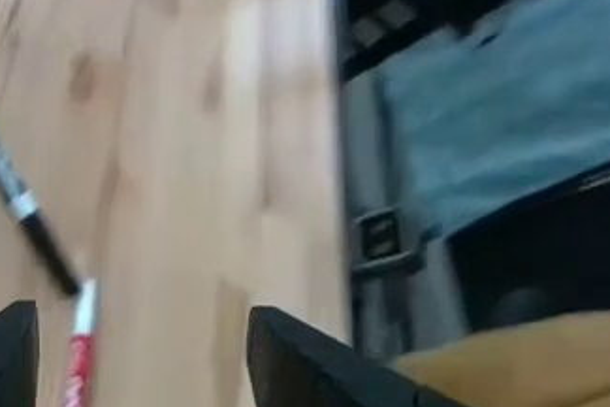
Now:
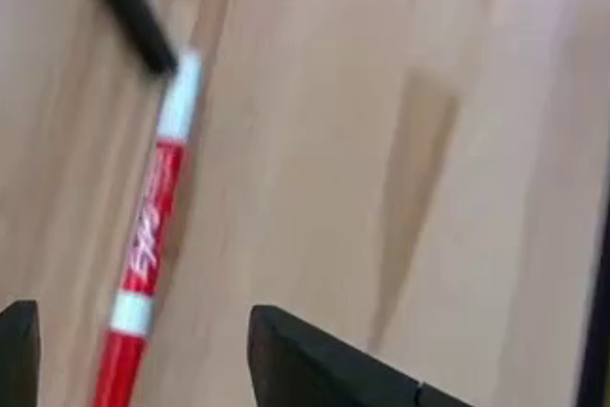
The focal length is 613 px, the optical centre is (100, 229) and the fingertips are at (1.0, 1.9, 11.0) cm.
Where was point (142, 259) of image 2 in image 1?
out of view
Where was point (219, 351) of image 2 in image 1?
out of view
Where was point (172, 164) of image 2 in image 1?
[85, 349]
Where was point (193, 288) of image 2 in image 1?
out of view
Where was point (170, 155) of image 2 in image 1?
[84, 342]
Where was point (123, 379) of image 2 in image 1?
out of view
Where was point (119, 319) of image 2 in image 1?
out of view
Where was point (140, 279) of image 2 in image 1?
out of view
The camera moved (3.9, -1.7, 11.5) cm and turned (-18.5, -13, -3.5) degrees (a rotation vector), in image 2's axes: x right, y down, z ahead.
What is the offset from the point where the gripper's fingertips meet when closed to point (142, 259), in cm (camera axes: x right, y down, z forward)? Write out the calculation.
Same point in image 1: out of view, so can't triangulate
Depth by eye: about 18.2 cm
Right of the camera = (x - centre x) * depth / focal length = (142 - 100) * 18.2 / 613 = 1.2 cm
Down from the camera = (y - centre y) * depth / focal length = (259 - 229) * 18.2 / 613 = 0.9 cm
Offset = (right, down, depth) - fingertips = (1.2, 0.9, 18.2) - (1.0, 1.9, 11.0) = (0.2, -1.0, 7.2) cm
Is that point where the fingertips would close? no
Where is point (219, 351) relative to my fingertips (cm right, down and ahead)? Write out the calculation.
Same point in image 1: out of view, so can't triangulate
Depth by eye: about 20.2 cm
Right of the camera = (x - centre x) * depth / focal length = (219 - 100) * 20.2 / 613 = 3.9 cm
Down from the camera = (y - centre y) * depth / focal length = (351 - 229) * 20.2 / 613 = 4.0 cm
Offset = (right, down, depth) - fingertips = (3.9, 4.0, 20.2) - (1.0, 1.9, 11.0) = (2.9, 2.1, 9.2) cm
Is that point where the fingertips would close? no
